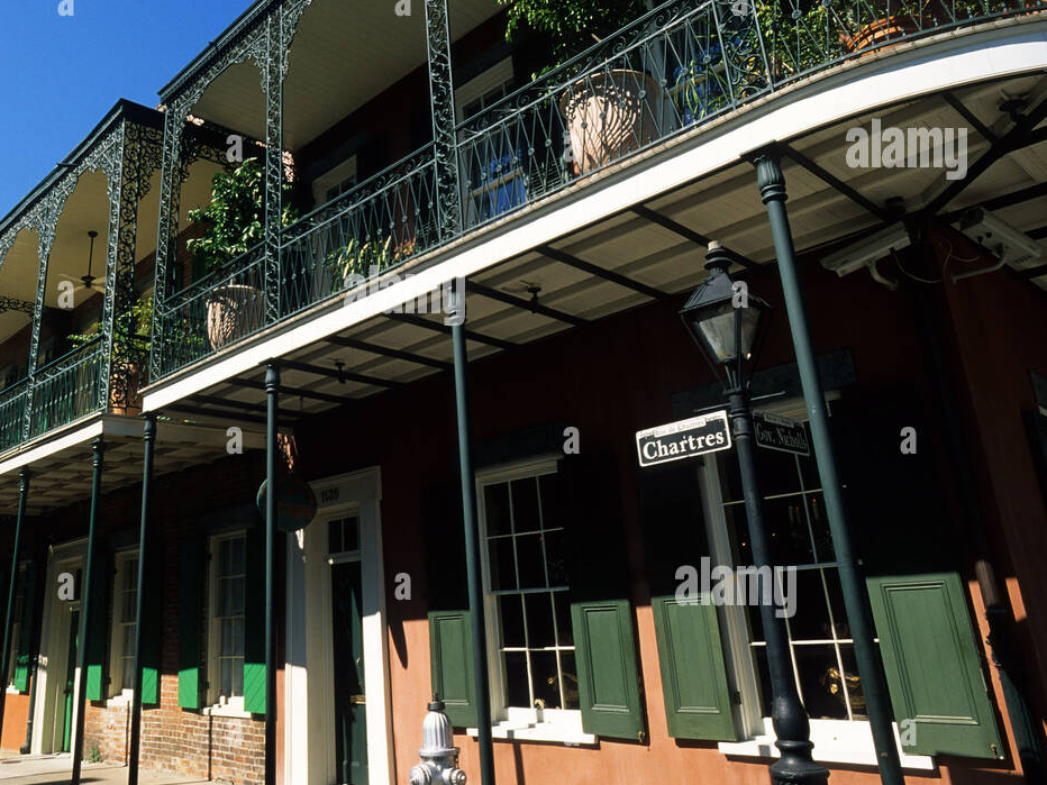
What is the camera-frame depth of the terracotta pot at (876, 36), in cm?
426.6
